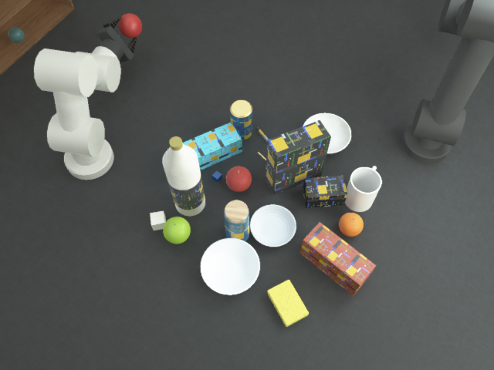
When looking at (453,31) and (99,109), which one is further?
(99,109)

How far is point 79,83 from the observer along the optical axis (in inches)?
46.85

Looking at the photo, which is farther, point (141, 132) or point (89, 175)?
point (141, 132)

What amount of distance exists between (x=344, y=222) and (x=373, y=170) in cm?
16.4

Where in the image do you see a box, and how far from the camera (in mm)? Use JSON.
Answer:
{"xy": [296, 156], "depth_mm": 1266}

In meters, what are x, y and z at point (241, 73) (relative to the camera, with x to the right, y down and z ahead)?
(-0.017, -0.380, 1.634)

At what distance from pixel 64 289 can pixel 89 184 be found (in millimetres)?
319

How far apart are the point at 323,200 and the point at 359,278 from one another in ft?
0.843

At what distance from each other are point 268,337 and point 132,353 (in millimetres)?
342

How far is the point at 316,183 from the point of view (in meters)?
1.347

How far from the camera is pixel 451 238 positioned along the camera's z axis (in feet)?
4.366

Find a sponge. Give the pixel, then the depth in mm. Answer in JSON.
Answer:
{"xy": [287, 303], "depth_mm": 1220}

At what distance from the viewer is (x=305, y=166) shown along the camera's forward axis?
1.333 metres

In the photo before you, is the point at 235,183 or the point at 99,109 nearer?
the point at 235,183

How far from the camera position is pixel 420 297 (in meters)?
1.251

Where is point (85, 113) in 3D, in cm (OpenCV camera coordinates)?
(-43.6, -19.2, 129.1)

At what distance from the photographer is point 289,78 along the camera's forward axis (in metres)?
1.622

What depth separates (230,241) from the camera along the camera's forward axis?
1293mm

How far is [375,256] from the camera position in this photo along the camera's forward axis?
1307 mm
